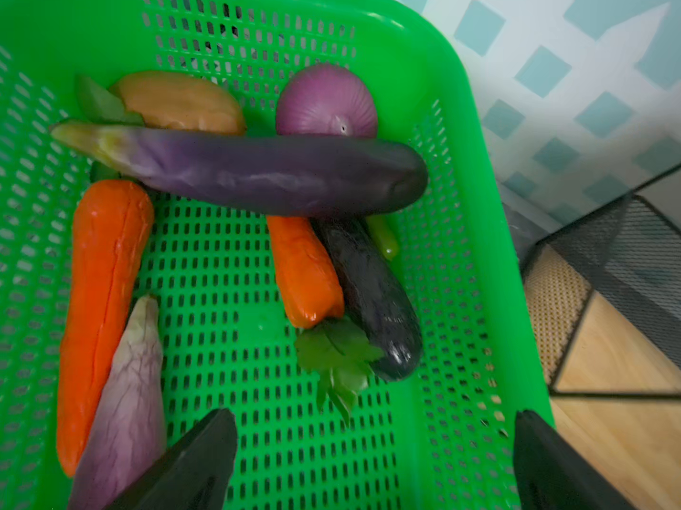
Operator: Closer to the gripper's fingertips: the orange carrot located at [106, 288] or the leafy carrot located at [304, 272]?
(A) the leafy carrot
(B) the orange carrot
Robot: (A)
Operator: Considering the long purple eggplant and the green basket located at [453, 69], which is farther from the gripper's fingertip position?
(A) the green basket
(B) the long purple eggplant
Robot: (A)
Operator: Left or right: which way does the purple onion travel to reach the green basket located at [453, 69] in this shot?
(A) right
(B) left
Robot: (A)
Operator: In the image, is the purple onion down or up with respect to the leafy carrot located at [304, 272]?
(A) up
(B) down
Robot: (A)
